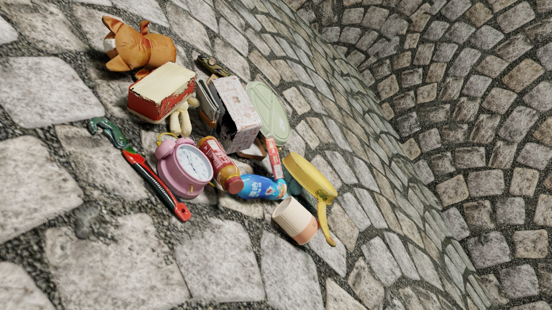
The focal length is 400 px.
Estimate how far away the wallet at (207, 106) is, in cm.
102.7
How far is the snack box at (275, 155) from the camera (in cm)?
109.6
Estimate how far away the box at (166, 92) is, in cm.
91.0
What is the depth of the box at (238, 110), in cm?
111.7
